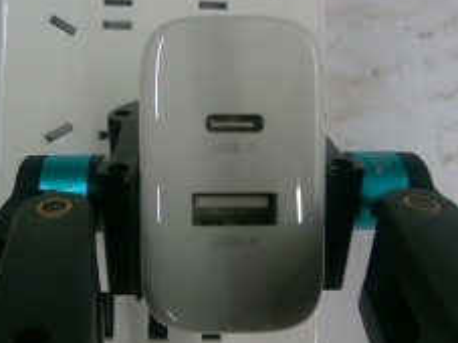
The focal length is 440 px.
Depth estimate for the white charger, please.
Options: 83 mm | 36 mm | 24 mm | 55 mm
83 mm
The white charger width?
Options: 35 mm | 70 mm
35 mm
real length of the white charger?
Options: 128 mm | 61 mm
61 mm
